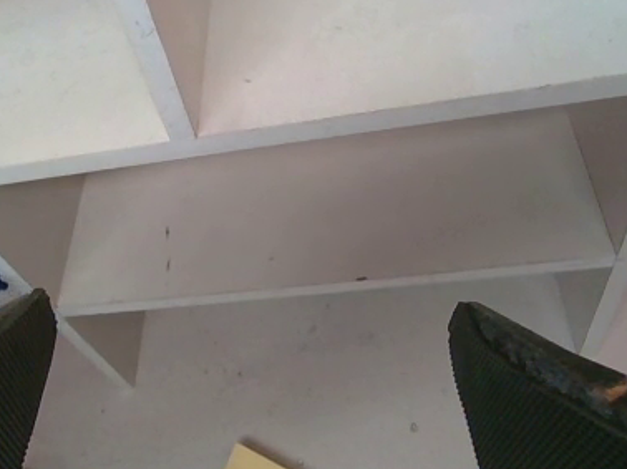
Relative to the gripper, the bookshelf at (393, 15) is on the right.
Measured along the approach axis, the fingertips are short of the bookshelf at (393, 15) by seven inches.
